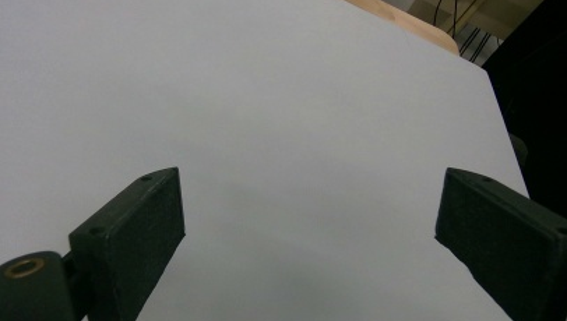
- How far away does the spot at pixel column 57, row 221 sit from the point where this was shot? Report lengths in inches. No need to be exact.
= 4
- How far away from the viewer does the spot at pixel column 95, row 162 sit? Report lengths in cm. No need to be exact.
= 13
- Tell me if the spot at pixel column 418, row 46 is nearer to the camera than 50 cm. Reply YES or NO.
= YES.
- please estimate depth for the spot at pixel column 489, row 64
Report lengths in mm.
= 1010
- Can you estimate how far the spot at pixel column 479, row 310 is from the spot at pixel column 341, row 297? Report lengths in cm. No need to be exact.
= 8
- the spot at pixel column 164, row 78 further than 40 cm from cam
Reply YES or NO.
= NO.
